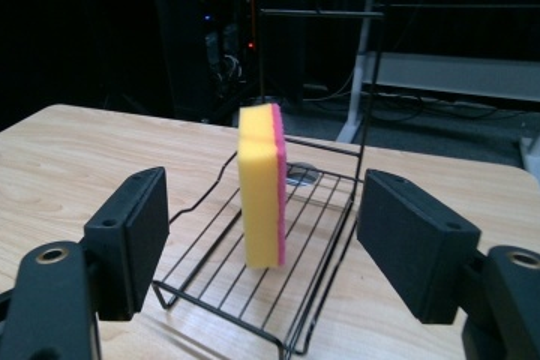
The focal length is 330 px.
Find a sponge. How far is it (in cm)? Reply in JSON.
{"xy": [261, 143], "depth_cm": 20.5}
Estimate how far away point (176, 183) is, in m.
0.418
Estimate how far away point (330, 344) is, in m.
0.242
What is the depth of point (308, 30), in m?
1.751
